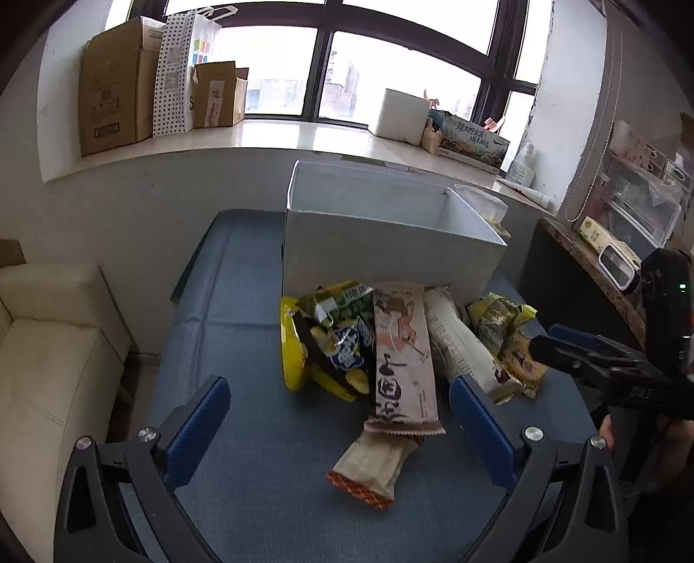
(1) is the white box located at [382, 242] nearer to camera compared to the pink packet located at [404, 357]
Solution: no
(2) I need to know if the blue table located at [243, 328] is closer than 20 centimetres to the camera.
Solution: no
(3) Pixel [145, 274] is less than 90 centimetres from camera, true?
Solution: yes
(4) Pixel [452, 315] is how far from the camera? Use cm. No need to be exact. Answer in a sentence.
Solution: The scene depth at pixel [452, 315] is 27 centimetres.
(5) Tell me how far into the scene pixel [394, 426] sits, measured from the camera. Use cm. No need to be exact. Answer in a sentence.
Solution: Looking through the camera, pixel [394, 426] is about 20 centimetres away.
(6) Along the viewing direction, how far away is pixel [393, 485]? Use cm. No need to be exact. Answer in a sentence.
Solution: In this image, the depth of pixel [393, 485] is roughly 18 centimetres.
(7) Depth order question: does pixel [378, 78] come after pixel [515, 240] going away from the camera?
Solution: yes
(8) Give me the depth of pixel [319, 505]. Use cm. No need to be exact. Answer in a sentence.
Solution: Pixel [319, 505] is at a depth of 17 centimetres.
